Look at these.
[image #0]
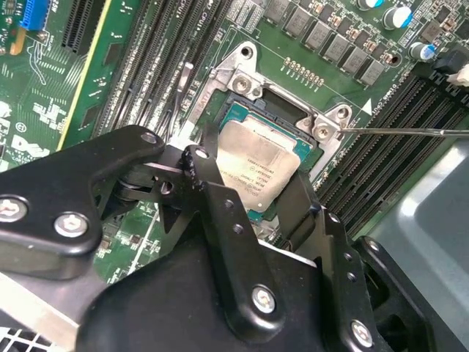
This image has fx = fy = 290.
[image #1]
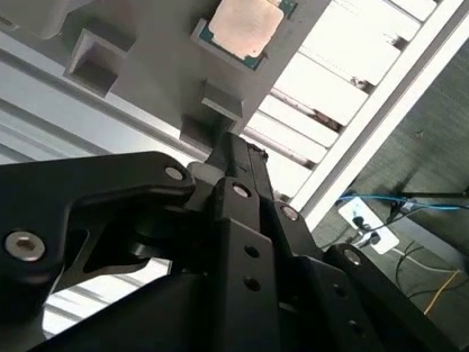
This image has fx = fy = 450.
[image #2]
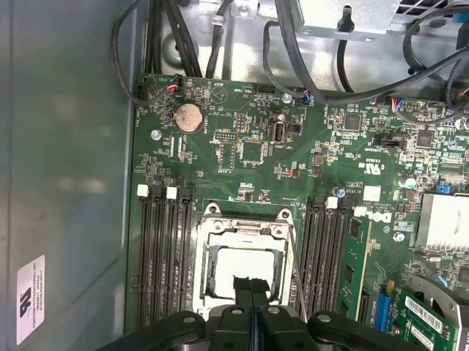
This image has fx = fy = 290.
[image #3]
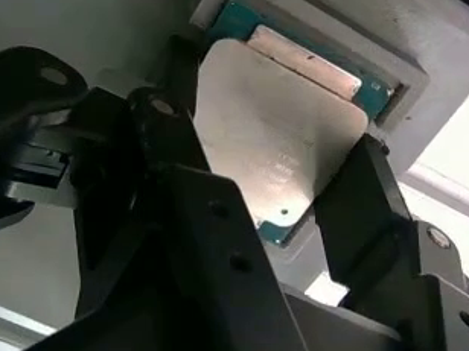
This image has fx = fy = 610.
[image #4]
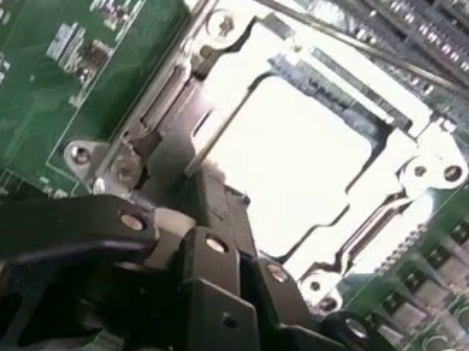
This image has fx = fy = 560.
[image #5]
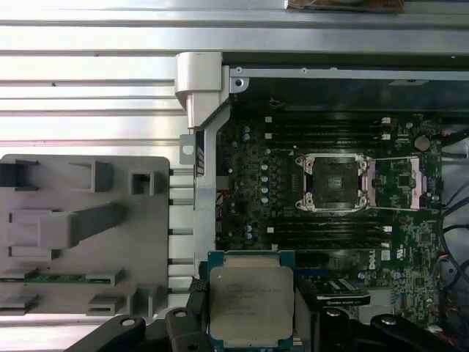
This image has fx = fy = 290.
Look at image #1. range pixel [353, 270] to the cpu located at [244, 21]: 23.6 centimetres
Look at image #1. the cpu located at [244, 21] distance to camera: 31.3 centimetres
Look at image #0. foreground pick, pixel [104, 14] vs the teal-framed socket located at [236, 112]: Pixel [104, 14]
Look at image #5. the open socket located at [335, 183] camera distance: 37.2 centimetres
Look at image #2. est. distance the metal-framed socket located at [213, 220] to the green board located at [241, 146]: 6.1 centimetres
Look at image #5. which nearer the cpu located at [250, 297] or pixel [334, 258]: The cpu located at [250, 297]
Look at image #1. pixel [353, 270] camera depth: 12.0 centimetres
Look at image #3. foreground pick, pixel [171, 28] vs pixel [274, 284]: Pixel [274, 284]
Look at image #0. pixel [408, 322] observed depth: 9.2 centimetres
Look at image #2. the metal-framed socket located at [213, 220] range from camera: 22.2 centimetres
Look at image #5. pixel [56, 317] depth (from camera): 38.3 centimetres
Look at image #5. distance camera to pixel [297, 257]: 36.9 centimetres
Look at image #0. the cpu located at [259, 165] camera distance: 14.7 centimetres
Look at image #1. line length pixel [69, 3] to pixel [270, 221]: 14.7 centimetres
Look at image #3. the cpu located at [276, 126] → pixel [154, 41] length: 3.8 centimetres
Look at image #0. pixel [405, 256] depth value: 15.4 centimetres
